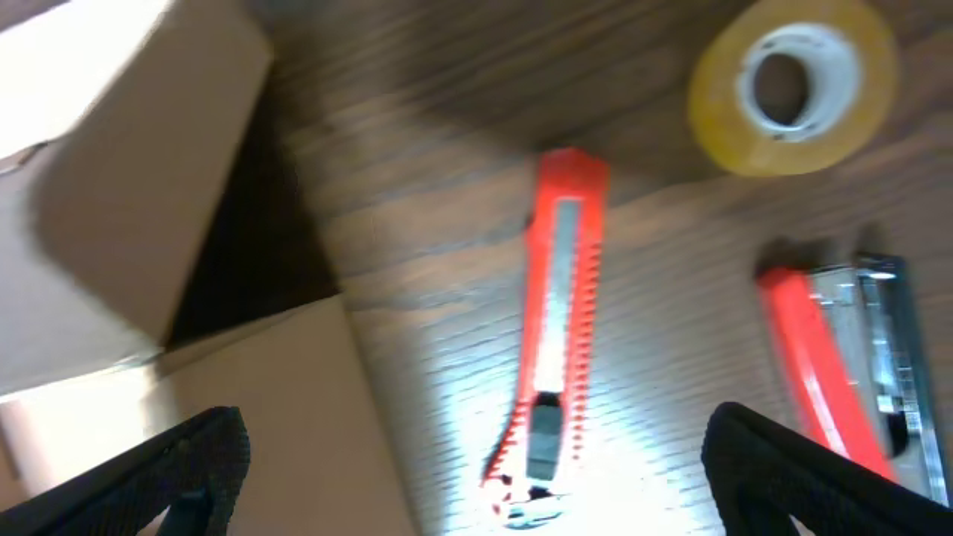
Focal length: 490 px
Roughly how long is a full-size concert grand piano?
A concert grand piano is about 2.7 metres long.

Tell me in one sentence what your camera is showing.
A red utility knife lies on a dark wooden surface between the two black tips of my gripper, with an open cardboard box on the left and a roll of tape and some other red and black items on the right.

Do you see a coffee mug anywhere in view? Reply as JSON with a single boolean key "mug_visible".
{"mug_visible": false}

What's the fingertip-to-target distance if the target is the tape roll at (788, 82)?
Around 6.4 inches

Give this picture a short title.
Packing Supplies on a Wooden Table

